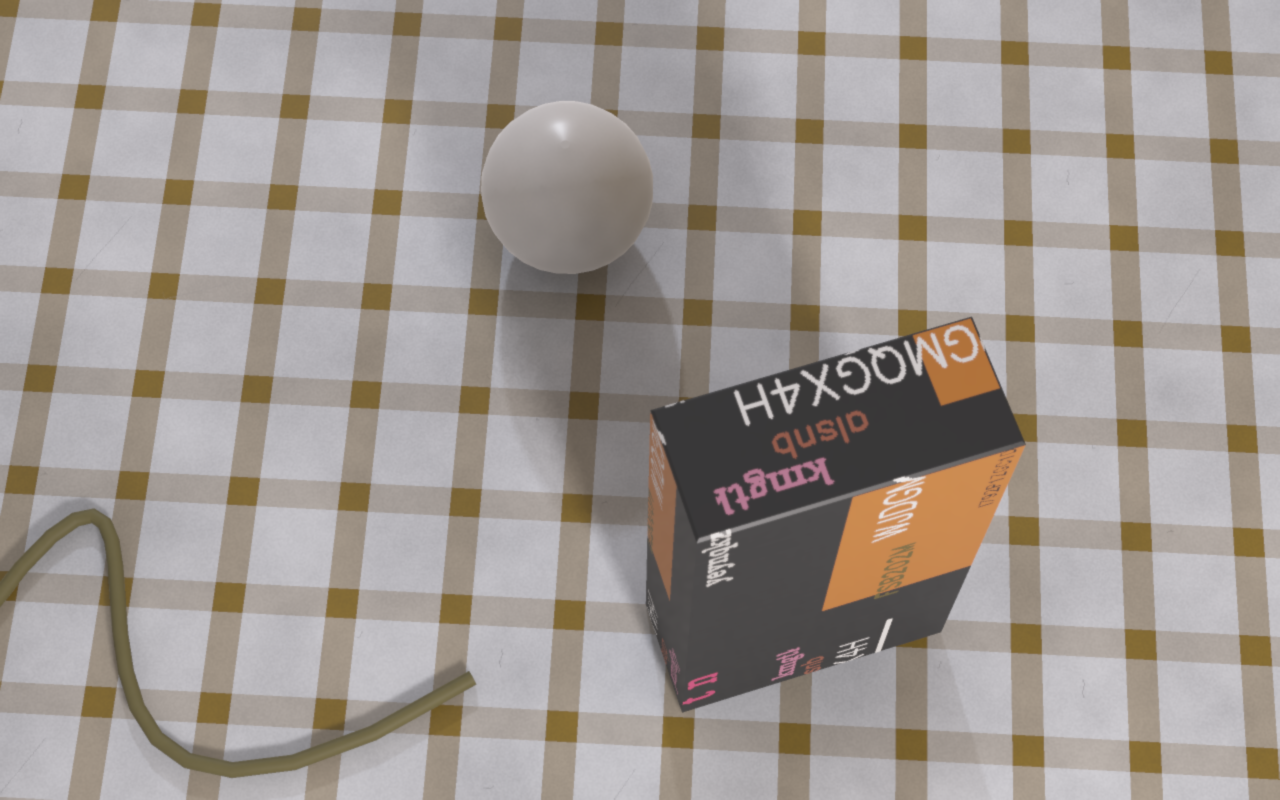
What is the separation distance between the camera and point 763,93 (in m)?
0.76

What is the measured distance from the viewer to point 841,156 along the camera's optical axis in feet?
2.45

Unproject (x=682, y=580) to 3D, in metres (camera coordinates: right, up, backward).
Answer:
(0.011, -0.048, -0.571)

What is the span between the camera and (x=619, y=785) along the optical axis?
25.95 inches

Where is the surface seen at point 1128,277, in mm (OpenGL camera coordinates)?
(165, 41, -729)

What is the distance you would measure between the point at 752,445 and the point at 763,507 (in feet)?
0.05

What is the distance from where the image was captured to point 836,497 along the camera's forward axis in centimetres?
52.7

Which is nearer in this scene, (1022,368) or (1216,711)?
(1216,711)

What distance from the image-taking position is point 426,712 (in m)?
0.67

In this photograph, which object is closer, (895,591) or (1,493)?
(895,591)

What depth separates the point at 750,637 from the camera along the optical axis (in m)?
0.61

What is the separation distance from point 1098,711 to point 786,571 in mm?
154

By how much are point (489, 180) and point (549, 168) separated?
2.5 cm

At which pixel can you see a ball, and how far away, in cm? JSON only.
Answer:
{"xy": [567, 187], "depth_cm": 68.1}

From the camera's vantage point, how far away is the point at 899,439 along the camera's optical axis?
53.3cm

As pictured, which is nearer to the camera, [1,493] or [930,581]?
[930,581]

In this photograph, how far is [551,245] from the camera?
0.69 metres

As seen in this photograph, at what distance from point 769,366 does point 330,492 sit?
0.492ft
